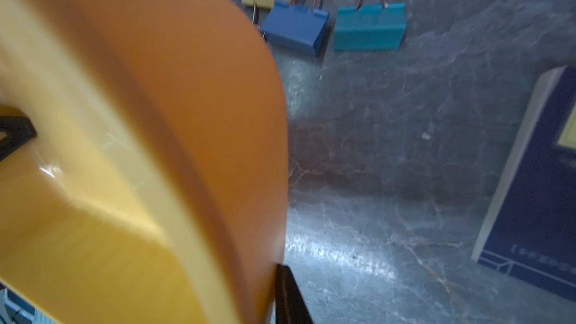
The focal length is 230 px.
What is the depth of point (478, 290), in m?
0.165
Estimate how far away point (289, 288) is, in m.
0.080
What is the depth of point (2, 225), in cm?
16.9
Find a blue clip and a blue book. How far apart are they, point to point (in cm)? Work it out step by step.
Blue clip: pixel (293, 27), depth ≈ 19.4 cm
Blue book: pixel (513, 235), depth ≈ 15.3 cm
Difference in the image plane ≈ 21.0 cm
Depth difference = 19.4 - 15.3 = 4.1 cm
Total distance = sqrt(difference in the image plane^2 + depth difference^2) = sqrt(21.0^2 + 4.1^2) = 21.4 cm
